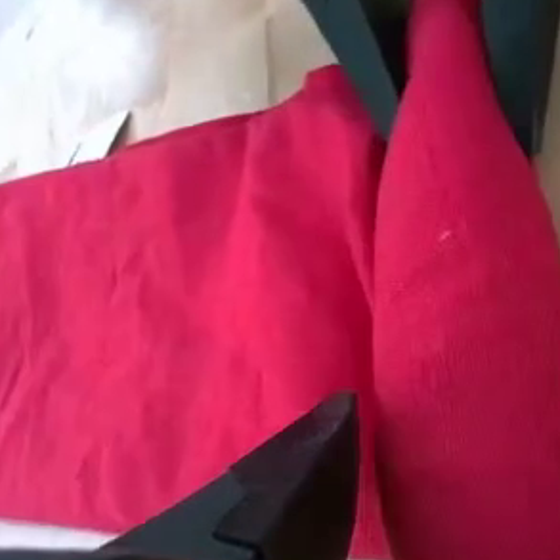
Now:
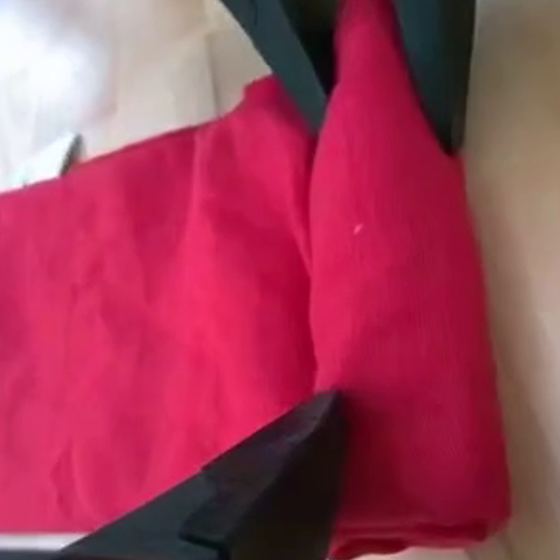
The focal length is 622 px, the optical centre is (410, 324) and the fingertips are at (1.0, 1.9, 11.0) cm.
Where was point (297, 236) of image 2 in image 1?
[351, 239]
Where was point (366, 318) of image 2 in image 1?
[430, 337]
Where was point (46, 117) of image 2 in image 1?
[98, 95]
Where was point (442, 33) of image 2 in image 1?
[532, 29]
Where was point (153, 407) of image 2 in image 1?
[186, 406]
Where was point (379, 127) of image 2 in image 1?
[458, 127]
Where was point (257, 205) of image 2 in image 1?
[310, 203]
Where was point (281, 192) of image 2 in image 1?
[338, 190]
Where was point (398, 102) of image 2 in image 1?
[479, 101]
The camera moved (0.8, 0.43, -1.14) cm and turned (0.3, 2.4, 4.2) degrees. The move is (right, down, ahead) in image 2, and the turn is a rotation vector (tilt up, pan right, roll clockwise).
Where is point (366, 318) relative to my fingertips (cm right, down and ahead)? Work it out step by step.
Same point in image 1: (430, 337)
Lens distortion: small
With the camera's turn undone = (430, 337) rotated by (-0.3, -2.4, -4.2) degrees = (405, 340)
Shift in x = 405 - 366 = 39 px
Pixels from centre = 405 - 410 = -5 px
Depth = (focal length * move right - pixels from centre * move ahead) / shift = (622 * 0.8 - (-5) * (-1.14)) / 39 = (497.6 - 5.7) / 39 = 491.9 / 39 = 12.6 cm
Right of the camera = (x - centre x) * depth / focal length = (366 - 410) * 12.6 / 622 = -0.9 cm
Down from the camera = (y - centre y) * depth / focal length = (318 - 324) * 12.6 / 622 = -0.1 cm
From the fingertips = (right, down, depth) - fingertips = (-0.9, -0.1, 12.6) - (1.0, 1.9, 11.0) = (-1.9, -2.0, 1.6) cm
Would the fingertips close on that exact spot? no
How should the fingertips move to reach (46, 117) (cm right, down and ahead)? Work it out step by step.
Same point in image 1: (98, 95)
Lens distortion: small
With the camera's turn undone = (98, 95) rotated by (-0.3, -2.4, -4.2) degrees = (49, 118)
Shift in x = 49 - 46 = 3 px, too small to triangulate
Depth by eye ~ 27.6 cm
Right of the camera ~ -16.4 cm
Down from the camera ~ -9.3 cm
From the fingertips = (right, down, depth) - fingertips = (-16.4, -9.3, 27.6) - (1.0, 1.9, 11.0) = (-17.4, -11.2, 16.6) cm
Would the fingertips close on that exact spot? no
